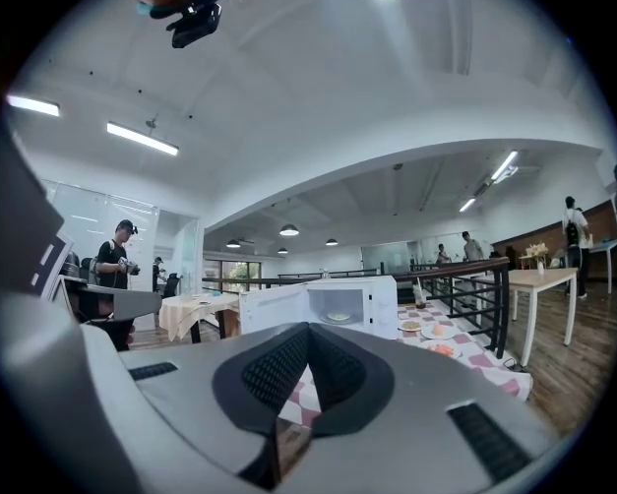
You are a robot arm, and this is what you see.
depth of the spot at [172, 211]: 228.1 cm
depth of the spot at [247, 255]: 557.8 cm
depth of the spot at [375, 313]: 53.8 cm
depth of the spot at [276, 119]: 193.8 cm
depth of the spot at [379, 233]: 510.6 cm
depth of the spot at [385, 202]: 436.5 cm
